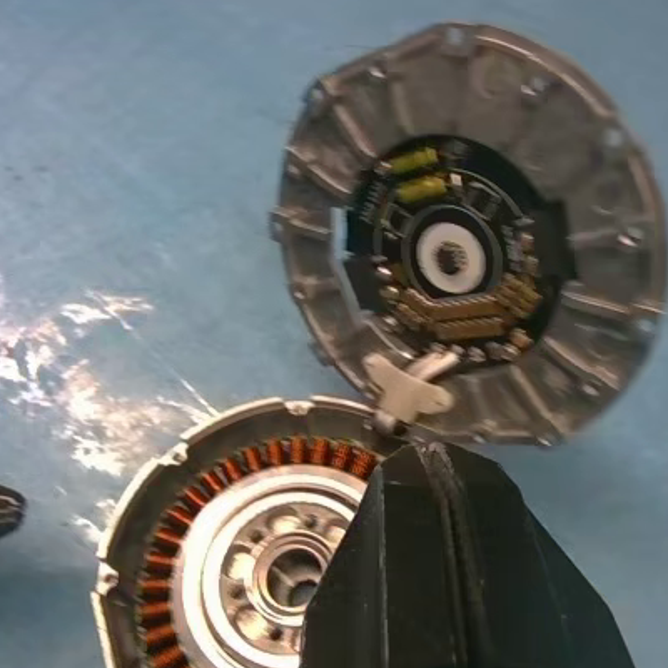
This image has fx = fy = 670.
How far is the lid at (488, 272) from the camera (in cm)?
14.2
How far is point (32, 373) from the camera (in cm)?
23.3
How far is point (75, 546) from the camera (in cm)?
20.2
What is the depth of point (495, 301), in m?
0.151
